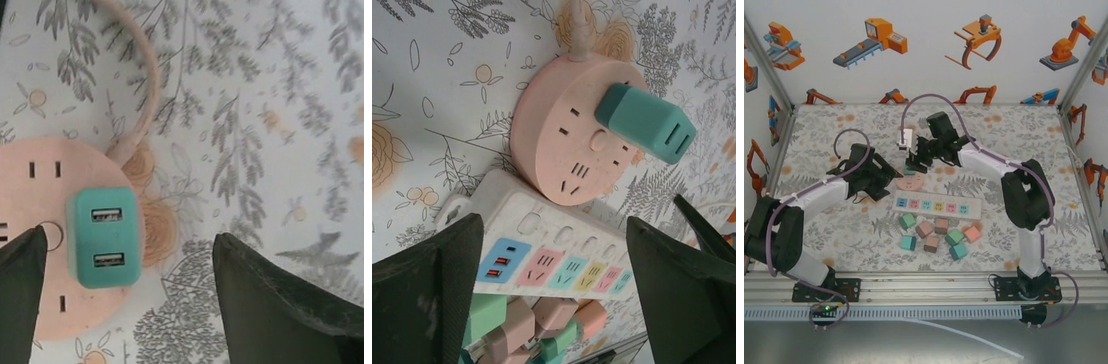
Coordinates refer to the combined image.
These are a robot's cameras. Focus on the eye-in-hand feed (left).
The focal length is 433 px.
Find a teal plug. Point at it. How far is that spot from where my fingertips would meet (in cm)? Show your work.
Where the fingertips would meet: pixel (128, 241), depth: about 14.9 cm
Teal plug: pixel (104, 237), depth: about 17.2 cm
Ahead = object depth - fingertip depth = 17.2 - 14.9 = 2.3 cm
Right of the fingertips: about -1.0 cm
Down from the fingertips: about 0.1 cm
Distance = sqrt(ahead^2 + right^2 + down^2) = sqrt(2.3^2 + (-1.0)^2 + 0.1^2) = 2.5 cm
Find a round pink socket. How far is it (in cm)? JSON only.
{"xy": [1, 209], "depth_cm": 20.8}
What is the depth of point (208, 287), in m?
0.260
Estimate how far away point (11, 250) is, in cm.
12.1
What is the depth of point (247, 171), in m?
0.273
